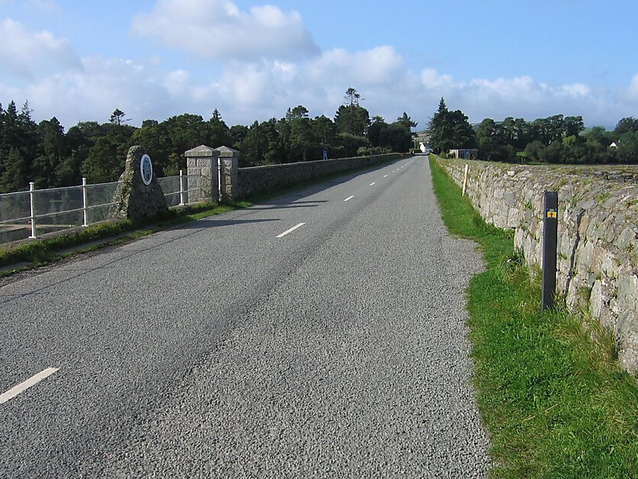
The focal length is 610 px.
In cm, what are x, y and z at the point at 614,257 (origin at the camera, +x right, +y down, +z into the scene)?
(233, 14, 489)

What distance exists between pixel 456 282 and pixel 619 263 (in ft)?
11.6

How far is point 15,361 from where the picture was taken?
513 cm

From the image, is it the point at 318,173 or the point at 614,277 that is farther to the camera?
the point at 318,173

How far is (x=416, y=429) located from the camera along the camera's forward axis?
3.97 meters

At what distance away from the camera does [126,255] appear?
10831 mm

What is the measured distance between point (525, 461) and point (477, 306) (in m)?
3.50

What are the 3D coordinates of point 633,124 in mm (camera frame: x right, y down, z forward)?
(17701, -6476, 34972)

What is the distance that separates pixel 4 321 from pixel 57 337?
1.04 meters

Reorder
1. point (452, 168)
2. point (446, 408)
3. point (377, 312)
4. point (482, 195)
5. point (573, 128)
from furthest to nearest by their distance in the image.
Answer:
1. point (573, 128)
2. point (452, 168)
3. point (482, 195)
4. point (377, 312)
5. point (446, 408)

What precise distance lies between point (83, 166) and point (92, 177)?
363 centimetres

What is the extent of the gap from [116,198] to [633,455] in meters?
13.4

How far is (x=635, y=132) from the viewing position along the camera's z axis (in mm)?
27376

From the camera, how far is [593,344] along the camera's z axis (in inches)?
194

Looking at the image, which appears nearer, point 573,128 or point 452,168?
point 452,168

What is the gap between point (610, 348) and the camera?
4.67 meters

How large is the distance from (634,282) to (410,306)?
291 cm

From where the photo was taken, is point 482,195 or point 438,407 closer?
point 438,407

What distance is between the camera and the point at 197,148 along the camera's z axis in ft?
68.6

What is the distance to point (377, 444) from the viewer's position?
3760 millimetres

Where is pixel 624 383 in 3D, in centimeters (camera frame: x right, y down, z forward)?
(205, 97, 417)

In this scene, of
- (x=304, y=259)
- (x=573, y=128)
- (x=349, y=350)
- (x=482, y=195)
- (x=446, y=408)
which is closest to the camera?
(x=446, y=408)

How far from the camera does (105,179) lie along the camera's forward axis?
2775 inches
